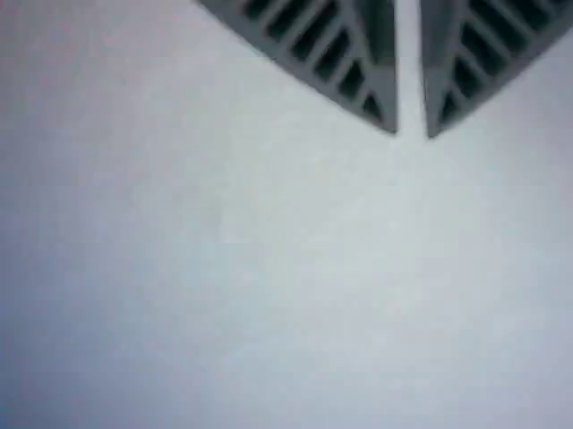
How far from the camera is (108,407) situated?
18.2cm

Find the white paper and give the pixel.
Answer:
[269, 286]

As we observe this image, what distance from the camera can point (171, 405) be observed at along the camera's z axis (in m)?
0.181
